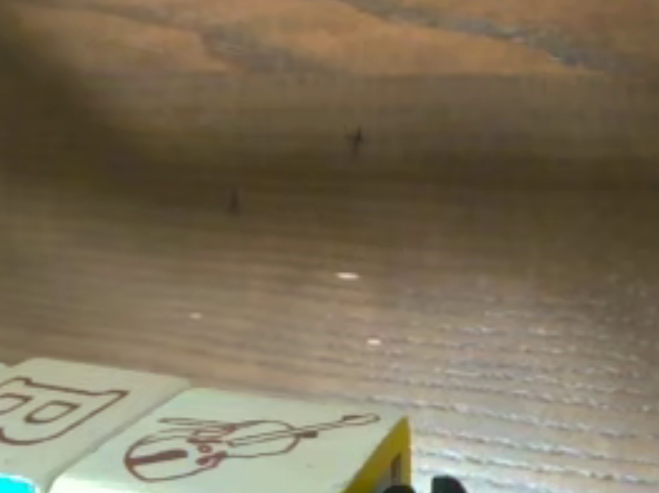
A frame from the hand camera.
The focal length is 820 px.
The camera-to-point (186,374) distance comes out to 9 in.
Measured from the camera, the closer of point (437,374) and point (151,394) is point (151,394).
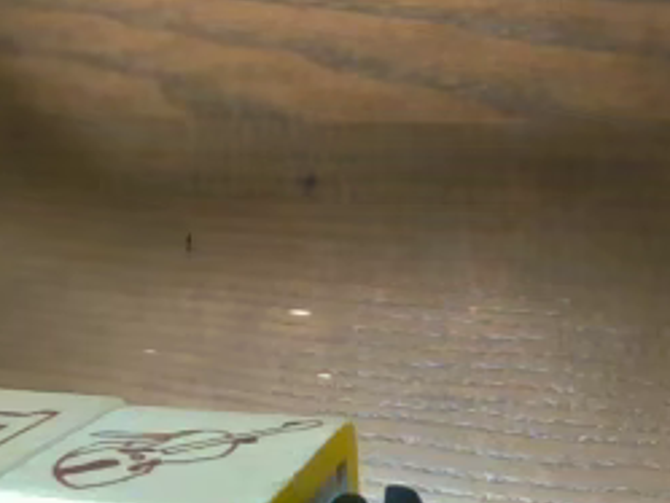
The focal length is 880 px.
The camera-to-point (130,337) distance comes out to 10 in.
